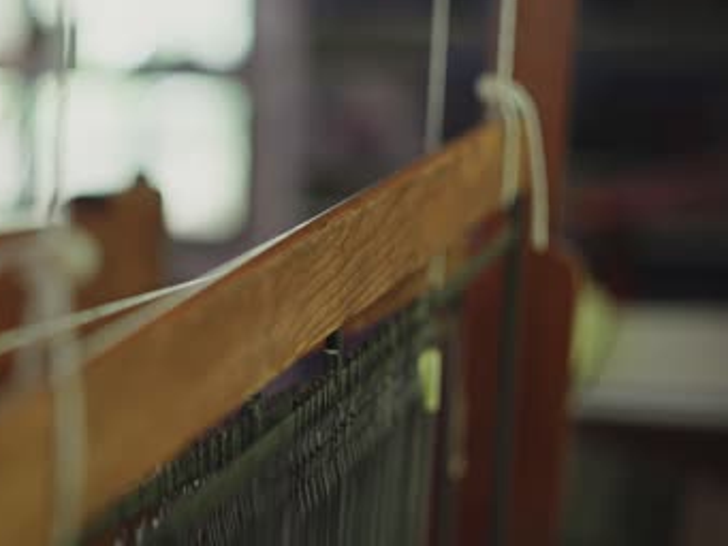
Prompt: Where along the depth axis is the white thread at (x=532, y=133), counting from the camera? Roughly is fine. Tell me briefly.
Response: Roughly 106 cm.

